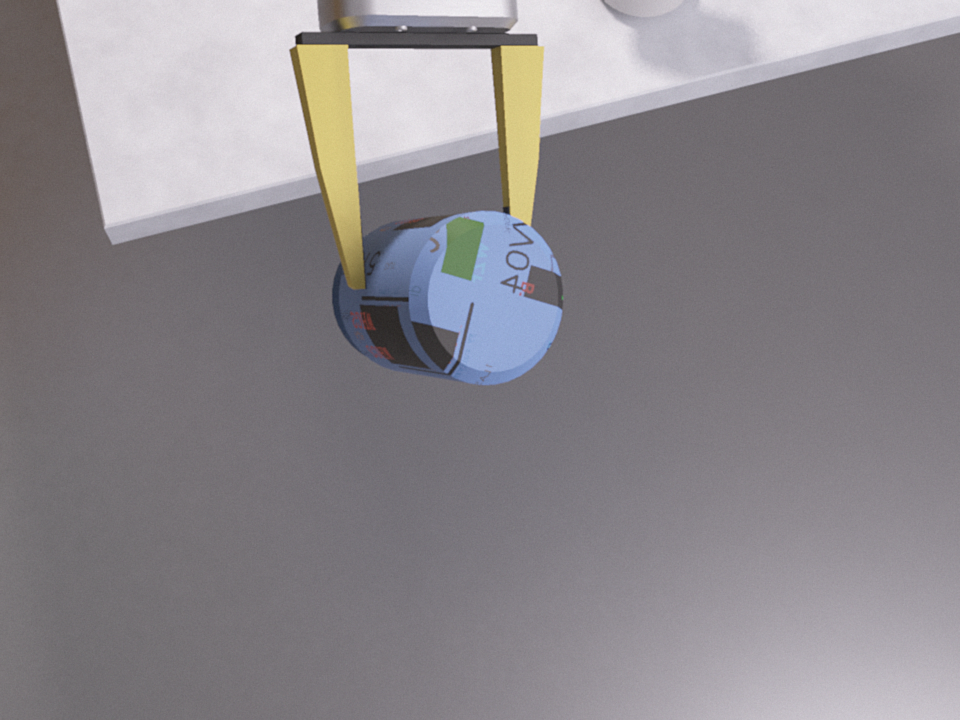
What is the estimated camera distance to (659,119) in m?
2.10

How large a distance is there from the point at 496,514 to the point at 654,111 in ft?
2.52

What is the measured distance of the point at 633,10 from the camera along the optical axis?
105.7cm

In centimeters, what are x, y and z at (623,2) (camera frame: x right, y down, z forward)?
(12.3, -30.6, 105.3)

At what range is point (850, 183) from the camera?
2.06m

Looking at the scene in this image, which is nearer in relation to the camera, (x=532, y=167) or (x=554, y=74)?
(x=532, y=167)

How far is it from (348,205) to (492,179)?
5.013ft

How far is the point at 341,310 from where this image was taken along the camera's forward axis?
58.0 centimetres

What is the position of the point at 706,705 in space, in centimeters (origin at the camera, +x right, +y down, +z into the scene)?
(31.4, 47.9, 170.6)

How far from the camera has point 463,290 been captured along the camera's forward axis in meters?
0.51

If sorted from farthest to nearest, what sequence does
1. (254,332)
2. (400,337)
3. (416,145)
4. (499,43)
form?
(254,332)
(416,145)
(499,43)
(400,337)

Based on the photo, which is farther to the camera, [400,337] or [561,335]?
[561,335]

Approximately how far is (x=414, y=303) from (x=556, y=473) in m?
1.35

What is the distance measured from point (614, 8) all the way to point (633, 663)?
0.99 m

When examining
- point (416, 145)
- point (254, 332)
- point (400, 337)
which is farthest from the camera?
point (254, 332)

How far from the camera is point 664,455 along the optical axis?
1.85m

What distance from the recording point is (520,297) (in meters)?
0.53

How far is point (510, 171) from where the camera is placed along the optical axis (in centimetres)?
57.6

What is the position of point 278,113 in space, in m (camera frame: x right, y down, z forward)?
(-0.167, -0.205, 1.021)

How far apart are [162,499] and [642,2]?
3.623 ft

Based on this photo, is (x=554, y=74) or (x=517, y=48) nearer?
(x=517, y=48)

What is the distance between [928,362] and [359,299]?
61.47 inches

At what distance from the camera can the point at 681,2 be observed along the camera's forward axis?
42.06 inches
